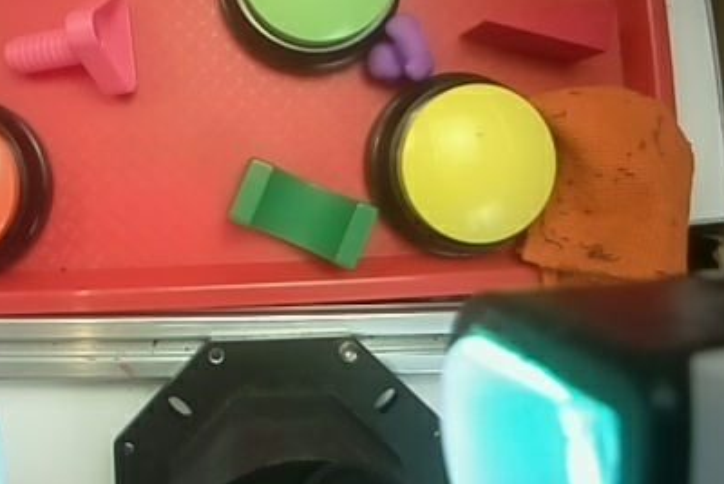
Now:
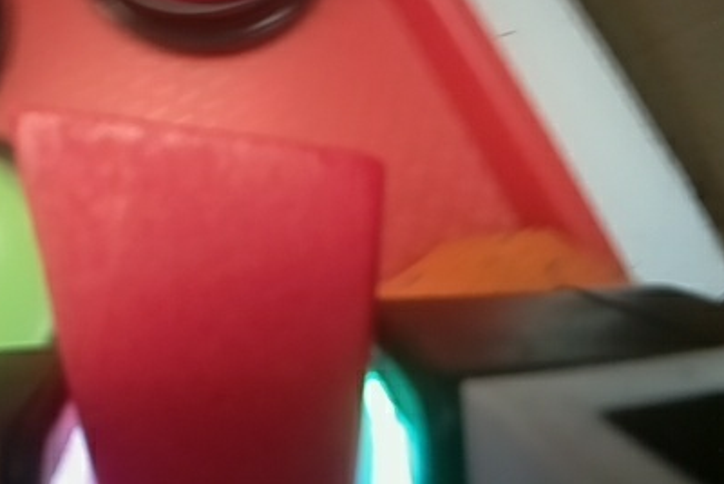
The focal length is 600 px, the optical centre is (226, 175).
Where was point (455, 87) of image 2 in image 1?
[627, 16]
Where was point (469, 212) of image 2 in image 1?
[602, 90]
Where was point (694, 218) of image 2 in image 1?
[723, 164]
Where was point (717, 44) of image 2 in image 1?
out of view
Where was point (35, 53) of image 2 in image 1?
out of view
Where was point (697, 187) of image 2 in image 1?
out of view
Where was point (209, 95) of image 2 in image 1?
out of view
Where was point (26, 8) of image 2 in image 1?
out of view
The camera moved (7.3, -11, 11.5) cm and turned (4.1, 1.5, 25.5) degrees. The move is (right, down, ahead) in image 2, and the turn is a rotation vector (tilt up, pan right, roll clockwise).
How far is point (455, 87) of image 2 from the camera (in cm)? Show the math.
In image 1: (627, 16)
Lens distortion: too large to triangulate
Depth ≈ 18.8 cm
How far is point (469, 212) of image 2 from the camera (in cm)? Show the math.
In image 1: (602, 90)
Lens distortion: too large to triangulate
Depth ≈ 18.8 cm
